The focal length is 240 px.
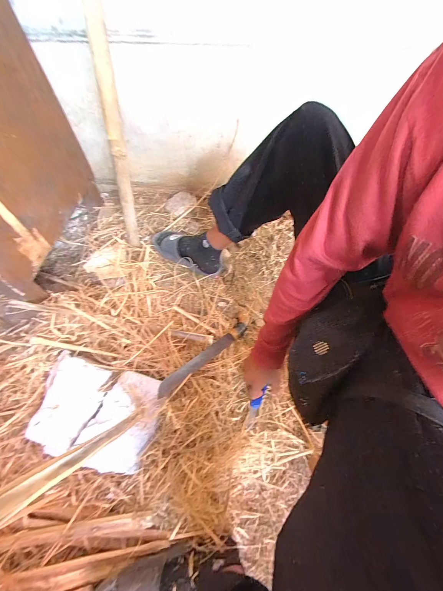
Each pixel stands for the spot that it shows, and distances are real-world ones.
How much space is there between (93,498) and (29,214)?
67.1 centimetres

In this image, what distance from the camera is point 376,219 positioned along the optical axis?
0.858ft

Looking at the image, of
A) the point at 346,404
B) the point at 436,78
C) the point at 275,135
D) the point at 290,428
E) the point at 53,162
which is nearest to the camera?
the point at 436,78

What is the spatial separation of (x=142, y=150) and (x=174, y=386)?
758 mm

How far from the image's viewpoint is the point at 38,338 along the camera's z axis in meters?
0.605

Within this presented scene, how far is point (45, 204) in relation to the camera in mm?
660

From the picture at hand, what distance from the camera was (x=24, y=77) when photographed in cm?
58.9

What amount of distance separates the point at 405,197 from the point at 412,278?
82 millimetres

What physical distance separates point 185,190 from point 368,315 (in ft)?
2.635

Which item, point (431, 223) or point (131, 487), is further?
point (131, 487)

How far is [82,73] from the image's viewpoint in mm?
655

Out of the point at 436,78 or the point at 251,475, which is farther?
the point at 251,475

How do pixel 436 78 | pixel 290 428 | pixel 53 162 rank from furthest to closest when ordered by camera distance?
pixel 53 162, pixel 290 428, pixel 436 78

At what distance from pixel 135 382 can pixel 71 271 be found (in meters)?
0.538

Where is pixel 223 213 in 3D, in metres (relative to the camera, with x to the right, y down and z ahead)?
(0.005, -0.193, 0.575)

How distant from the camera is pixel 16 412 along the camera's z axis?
1.981 ft

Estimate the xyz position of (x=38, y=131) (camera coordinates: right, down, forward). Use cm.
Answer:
(-47.8, -42.7, 63.7)

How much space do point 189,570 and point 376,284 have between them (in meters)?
0.566

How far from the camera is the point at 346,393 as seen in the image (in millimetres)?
325

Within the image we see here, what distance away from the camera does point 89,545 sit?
487 mm

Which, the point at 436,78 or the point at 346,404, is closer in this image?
the point at 436,78

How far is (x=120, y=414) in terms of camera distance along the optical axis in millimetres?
539

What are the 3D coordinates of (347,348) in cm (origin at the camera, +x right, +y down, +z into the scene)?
(18.5, 7.8, 35.8)
